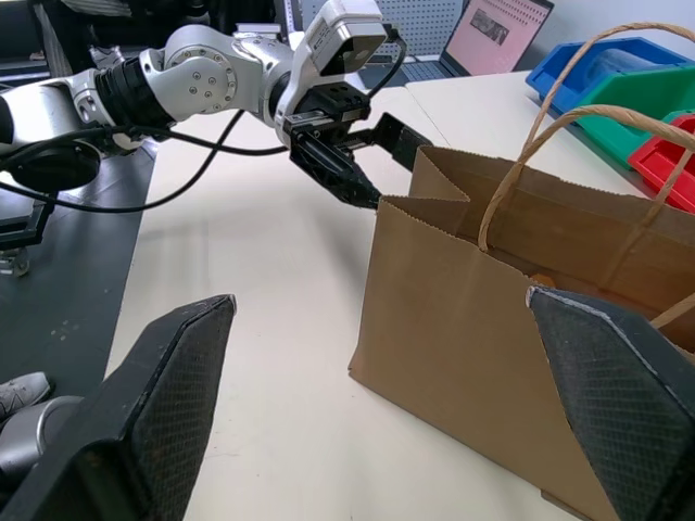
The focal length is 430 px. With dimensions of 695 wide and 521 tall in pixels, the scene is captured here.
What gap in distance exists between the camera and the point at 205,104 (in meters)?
0.342

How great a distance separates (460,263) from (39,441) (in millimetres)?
410

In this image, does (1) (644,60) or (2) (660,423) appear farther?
(1) (644,60)

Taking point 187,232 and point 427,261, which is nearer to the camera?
point 427,261

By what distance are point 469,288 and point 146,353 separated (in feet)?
0.531

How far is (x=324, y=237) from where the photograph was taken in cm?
43.4

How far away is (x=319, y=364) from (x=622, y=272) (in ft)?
0.732

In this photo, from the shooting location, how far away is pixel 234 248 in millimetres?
420

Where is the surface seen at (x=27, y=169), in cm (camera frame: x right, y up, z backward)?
(-24.4, 7.2, -32.7)

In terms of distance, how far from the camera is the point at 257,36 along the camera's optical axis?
35.2cm

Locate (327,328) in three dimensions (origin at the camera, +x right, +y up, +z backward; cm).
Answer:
(-1.2, -5.5, -35.4)

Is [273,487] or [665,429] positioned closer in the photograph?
[665,429]

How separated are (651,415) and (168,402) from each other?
2.90 inches

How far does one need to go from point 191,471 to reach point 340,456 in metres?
0.227

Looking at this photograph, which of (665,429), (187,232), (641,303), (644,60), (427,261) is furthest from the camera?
(644,60)

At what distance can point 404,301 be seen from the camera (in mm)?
235

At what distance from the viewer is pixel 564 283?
303mm

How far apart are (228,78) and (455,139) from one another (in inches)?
14.30

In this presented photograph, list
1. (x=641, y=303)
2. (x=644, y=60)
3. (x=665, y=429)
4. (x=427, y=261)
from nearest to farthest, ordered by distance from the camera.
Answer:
(x=665, y=429) < (x=427, y=261) < (x=641, y=303) < (x=644, y=60)

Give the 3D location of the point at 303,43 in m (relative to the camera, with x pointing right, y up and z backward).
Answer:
(-0.026, 0.148, -0.288)

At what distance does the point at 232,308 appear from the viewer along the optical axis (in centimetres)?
10.2

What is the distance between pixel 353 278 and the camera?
39.4 cm

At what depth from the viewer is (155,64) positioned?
12.86 inches
